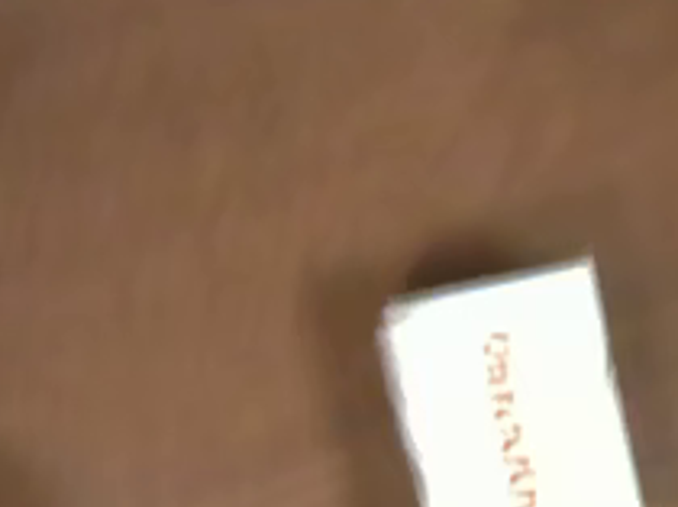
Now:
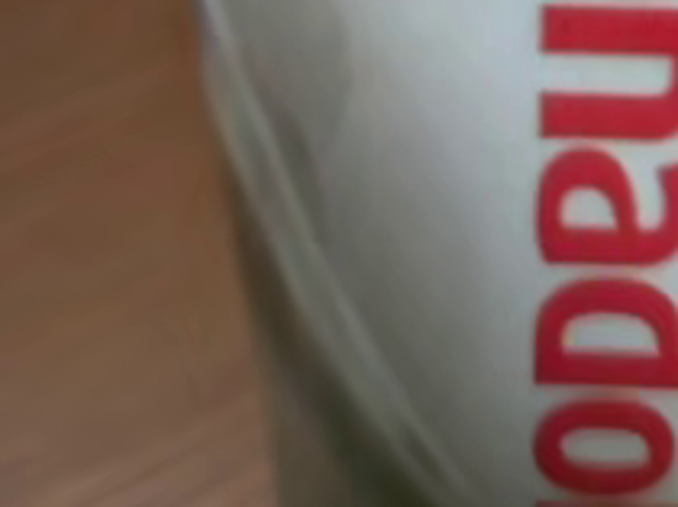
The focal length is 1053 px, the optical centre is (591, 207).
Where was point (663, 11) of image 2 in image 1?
out of view
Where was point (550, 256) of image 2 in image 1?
out of view
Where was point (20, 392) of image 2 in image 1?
[313, 361]
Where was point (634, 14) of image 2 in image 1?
out of view
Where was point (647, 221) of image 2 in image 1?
out of view
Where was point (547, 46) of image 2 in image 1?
out of view
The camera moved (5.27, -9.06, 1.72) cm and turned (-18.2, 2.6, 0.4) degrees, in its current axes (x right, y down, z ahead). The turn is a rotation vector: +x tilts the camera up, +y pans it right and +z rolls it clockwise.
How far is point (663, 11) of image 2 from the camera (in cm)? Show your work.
Same point in image 1: out of view, so can't triangulate
Estimated depth ≈ 5.3 cm
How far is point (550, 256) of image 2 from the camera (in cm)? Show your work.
Same point in image 1: out of view, so can't triangulate
Estimated depth ≈ 5.8 cm
